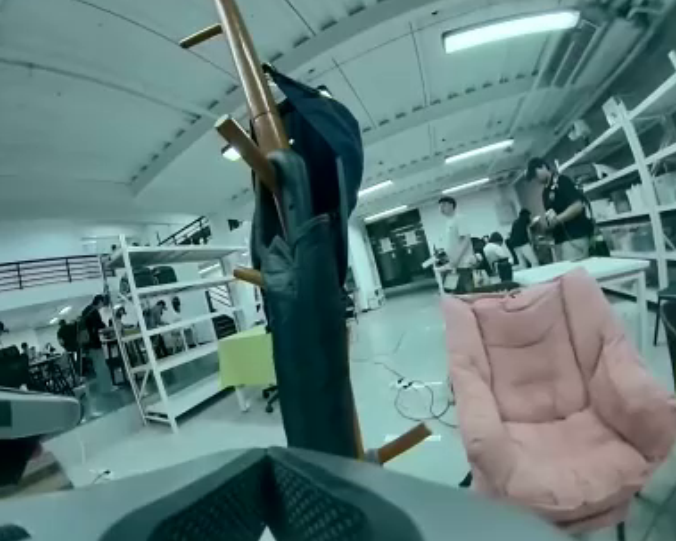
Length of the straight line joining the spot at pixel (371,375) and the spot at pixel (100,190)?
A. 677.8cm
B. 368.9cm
B
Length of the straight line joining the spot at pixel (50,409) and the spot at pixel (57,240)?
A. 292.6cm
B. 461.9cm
B
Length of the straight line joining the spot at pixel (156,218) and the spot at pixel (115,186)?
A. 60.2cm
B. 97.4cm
B
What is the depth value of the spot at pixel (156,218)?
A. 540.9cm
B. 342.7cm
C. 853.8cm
B
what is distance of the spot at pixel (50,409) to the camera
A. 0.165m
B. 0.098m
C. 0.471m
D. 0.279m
B
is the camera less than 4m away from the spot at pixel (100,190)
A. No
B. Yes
B
